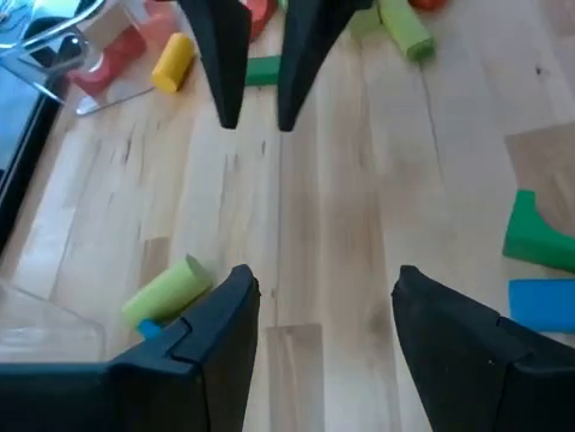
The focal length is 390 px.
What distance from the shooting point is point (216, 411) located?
2.59 inches

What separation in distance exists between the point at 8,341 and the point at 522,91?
47.1 cm

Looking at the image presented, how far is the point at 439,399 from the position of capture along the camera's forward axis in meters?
0.08

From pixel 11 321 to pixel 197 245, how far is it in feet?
0.67

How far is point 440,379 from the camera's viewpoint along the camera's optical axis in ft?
0.25

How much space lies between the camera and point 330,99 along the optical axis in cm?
33.7

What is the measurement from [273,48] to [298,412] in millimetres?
336

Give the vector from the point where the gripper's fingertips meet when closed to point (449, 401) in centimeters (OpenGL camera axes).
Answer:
(2.1, -1.6, 3.5)

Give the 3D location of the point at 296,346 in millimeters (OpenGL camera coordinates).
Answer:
(6, -84, -249)

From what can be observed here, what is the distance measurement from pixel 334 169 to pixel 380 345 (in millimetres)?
134

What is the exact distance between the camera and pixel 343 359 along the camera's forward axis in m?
0.23

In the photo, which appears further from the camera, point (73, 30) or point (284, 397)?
point (73, 30)

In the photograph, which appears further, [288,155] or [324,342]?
[288,155]

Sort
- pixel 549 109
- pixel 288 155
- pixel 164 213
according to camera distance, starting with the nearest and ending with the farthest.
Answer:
pixel 549 109
pixel 288 155
pixel 164 213

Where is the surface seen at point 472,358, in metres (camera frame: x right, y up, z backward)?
(0.032, -0.024, -0.066)

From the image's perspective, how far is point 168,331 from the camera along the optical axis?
0.225 ft

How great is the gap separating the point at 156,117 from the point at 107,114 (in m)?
0.08

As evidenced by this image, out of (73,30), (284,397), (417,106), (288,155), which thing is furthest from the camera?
(73,30)

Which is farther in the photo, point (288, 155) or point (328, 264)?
point (288, 155)

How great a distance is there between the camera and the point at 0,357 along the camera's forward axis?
1.128 ft

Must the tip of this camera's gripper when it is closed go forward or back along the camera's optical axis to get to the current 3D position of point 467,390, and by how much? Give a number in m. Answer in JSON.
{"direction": "back", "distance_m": 0.042}

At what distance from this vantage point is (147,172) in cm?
38.6

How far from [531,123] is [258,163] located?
204 millimetres

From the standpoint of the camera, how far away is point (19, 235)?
41.7 cm

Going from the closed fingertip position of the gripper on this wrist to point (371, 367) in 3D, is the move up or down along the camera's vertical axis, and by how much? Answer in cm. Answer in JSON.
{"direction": "down", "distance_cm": 6.9}

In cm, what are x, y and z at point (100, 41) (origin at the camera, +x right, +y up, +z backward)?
(-21.9, 20.4, -45.3)

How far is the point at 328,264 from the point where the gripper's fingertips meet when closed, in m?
0.16
